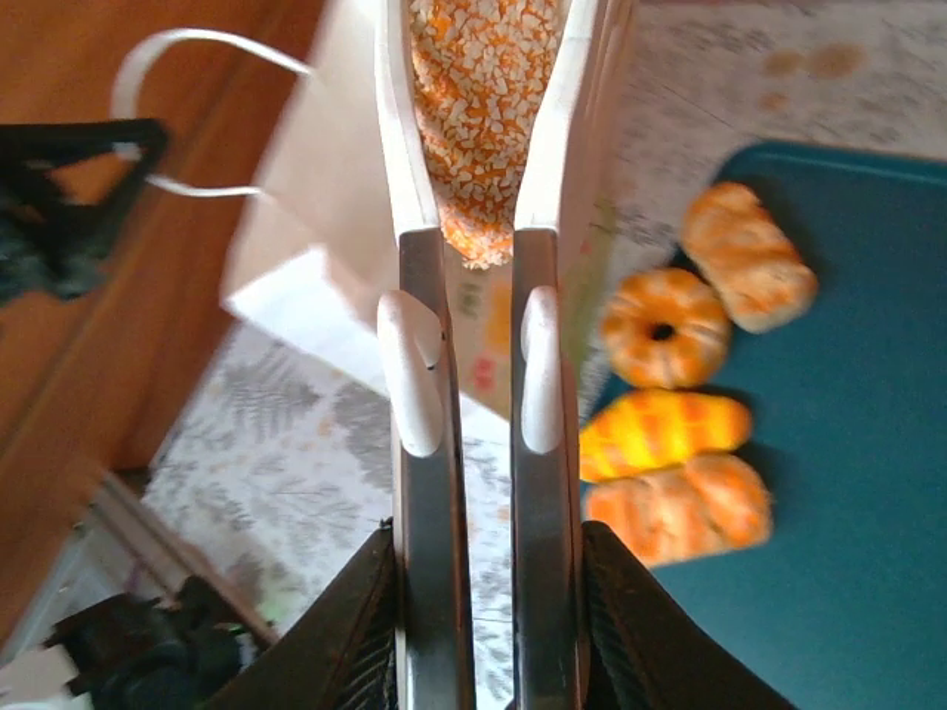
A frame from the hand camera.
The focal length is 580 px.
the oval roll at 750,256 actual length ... 4.4 inches.
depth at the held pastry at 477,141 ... 5.0 inches.
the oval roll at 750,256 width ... 2.3 inches.
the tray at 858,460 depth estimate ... 14.1 inches.
